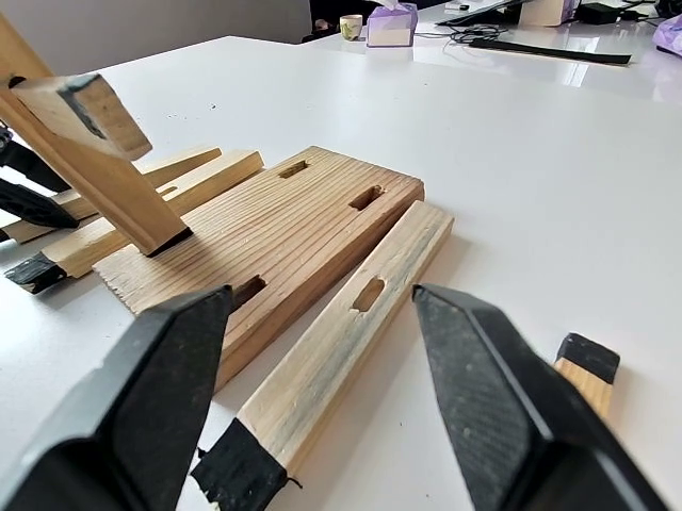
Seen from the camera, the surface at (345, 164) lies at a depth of 11.0 inches.
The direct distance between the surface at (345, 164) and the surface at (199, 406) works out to 9.5 inches.
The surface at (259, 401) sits 5.4 inches from the camera.
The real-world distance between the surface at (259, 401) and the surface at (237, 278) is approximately 3.1 inches.
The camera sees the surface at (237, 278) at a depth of 7.5 inches.
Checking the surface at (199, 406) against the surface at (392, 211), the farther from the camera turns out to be the surface at (392, 211).
